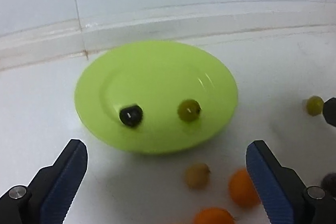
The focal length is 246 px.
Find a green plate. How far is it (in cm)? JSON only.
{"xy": [162, 71], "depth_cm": 37.5}
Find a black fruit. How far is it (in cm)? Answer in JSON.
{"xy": [130, 115], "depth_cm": 28.0}
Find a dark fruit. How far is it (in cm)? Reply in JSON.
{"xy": [333, 183], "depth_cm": 20.4}
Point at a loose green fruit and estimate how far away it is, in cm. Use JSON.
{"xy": [314, 105], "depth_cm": 30.1}
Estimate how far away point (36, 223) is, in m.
0.061
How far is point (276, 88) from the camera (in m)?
0.357
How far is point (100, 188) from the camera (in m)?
0.233
